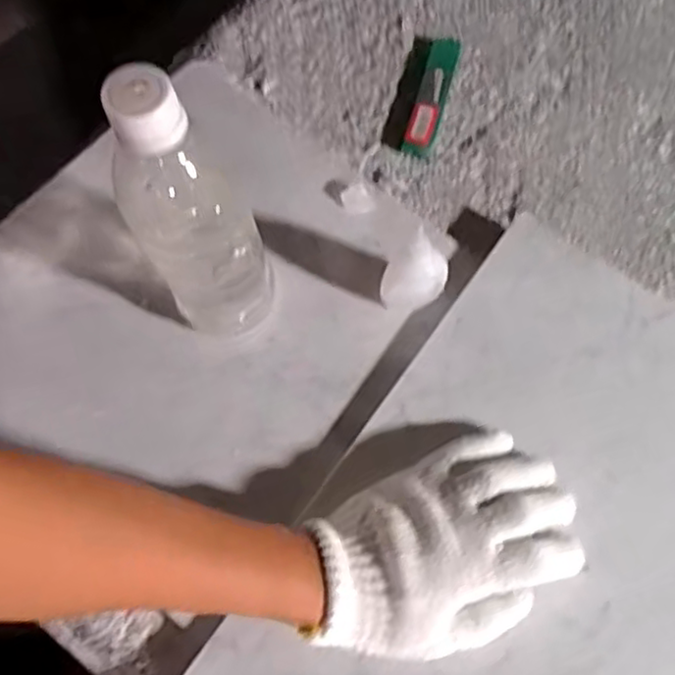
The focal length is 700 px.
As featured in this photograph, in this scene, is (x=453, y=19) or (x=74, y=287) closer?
(x=74, y=287)

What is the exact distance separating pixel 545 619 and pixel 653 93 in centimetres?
42.2

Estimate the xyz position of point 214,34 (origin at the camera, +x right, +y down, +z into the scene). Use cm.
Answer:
(-10.3, -25.6, 59.2)

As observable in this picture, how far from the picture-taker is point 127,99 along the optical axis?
0.298 metres

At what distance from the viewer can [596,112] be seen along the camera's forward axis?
55.0 cm

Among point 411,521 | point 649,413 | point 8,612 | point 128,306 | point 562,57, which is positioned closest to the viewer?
point 8,612

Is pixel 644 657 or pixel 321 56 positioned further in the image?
pixel 321 56

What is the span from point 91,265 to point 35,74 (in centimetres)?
129.5

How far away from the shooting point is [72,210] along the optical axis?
521 mm

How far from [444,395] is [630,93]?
31.6 cm

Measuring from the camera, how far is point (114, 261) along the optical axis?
0.508 meters

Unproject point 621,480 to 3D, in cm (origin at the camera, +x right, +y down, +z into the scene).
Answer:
(17.7, 8.9, 42.2)

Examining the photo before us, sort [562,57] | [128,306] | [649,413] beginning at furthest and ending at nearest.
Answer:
[562,57]
[128,306]
[649,413]

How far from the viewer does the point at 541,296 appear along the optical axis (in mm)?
463

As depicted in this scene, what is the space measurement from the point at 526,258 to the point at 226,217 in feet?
0.678

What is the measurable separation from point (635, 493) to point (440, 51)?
378 millimetres

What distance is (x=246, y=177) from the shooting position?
52.8 cm

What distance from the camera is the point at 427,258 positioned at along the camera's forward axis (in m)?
0.420

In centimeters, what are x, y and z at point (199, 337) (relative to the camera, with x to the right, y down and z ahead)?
(-9.4, -0.1, 48.7)

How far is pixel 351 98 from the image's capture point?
0.563 meters

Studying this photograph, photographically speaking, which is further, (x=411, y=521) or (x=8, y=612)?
(x=411, y=521)

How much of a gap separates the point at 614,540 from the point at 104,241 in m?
0.397

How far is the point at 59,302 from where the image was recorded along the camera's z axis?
0.502 metres
